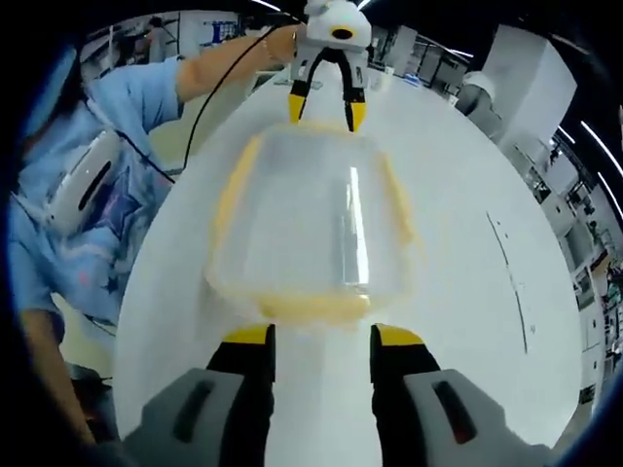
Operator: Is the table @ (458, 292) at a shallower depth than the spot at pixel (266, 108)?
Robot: yes
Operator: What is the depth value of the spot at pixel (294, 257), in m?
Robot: 0.211 m from the camera.
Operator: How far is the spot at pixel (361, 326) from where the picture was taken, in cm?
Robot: Roughly 18.1 cm.
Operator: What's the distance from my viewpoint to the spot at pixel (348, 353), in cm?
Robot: I'd estimate 16.5 cm.
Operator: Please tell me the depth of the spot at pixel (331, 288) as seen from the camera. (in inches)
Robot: The depth is 7.8 in.
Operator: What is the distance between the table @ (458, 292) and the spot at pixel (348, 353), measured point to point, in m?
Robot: Around 0.166 m.
